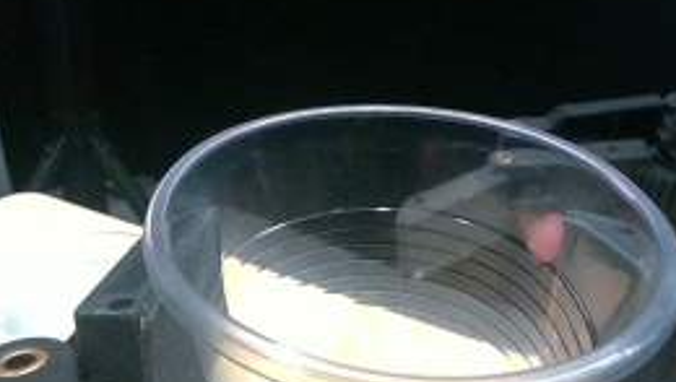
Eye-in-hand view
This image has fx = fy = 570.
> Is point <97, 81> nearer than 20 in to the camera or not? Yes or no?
no
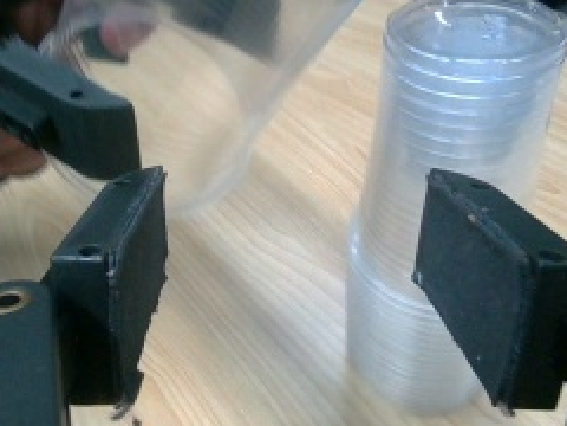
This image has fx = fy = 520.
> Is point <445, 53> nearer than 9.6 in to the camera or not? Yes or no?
yes
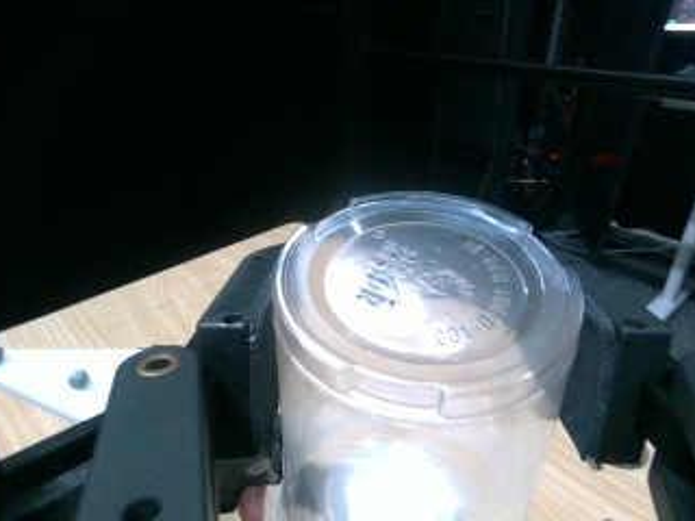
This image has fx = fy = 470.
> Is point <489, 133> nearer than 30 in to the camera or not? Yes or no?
no
